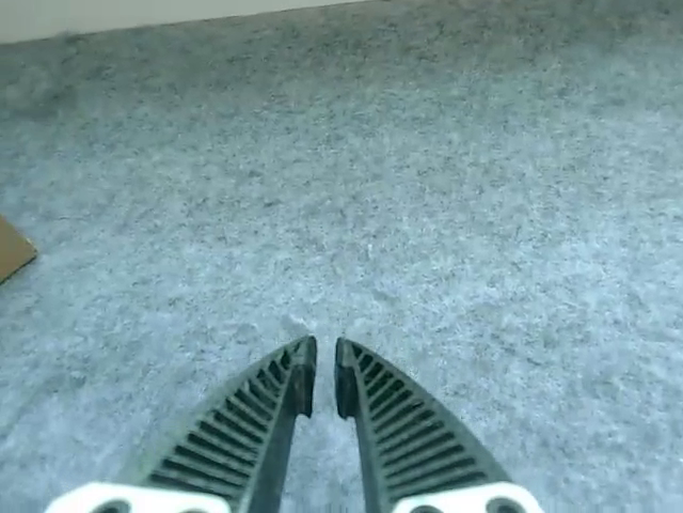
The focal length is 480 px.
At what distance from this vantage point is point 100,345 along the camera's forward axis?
0.218 metres

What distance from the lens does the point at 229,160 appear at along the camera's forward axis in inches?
11.02

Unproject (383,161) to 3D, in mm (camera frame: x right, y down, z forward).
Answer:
(16, -52, 261)

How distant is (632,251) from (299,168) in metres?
0.168

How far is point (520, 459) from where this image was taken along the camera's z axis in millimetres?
168

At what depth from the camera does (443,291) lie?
0.210 m

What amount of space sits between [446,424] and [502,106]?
0.729 ft

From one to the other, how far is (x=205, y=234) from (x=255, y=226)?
0.087ft

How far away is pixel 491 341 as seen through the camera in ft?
0.637

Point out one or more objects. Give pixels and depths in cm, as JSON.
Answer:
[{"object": "box", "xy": [12, 251], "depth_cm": 24.3}]

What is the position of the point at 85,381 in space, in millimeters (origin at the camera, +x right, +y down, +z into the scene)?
(-116, 54, 209)

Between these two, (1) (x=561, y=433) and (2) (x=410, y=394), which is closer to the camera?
(2) (x=410, y=394)

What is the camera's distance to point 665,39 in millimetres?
280

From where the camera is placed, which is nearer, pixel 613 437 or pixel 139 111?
pixel 613 437

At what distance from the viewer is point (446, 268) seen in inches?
8.53

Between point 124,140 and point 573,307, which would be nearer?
point 573,307

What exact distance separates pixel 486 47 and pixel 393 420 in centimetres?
27.3

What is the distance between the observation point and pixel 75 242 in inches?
10.16
